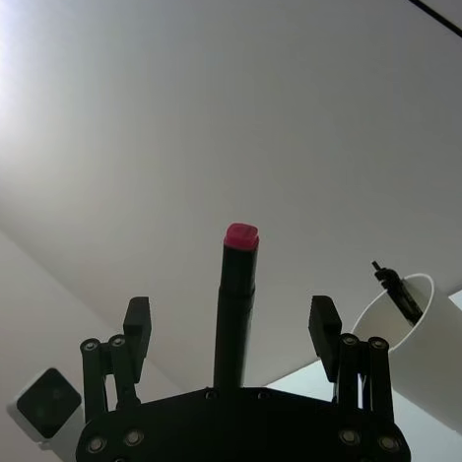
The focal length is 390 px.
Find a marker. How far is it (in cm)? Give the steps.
Pixel: (235, 299)
Endpoints: (218, 304), (251, 307)
Size in pixels = √((251 − 218)² + (307 − 304)²) = 33 px
Actual size ≈ 1.3 cm
Distance from the camera = focal length × actual size / size in pixels = 390 × 1.3 / 33 = 15.4 cm
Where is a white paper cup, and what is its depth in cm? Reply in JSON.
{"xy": [447, 367], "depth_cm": 25.1}
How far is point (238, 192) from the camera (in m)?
0.55
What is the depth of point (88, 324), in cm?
101.7
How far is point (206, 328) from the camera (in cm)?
79.6
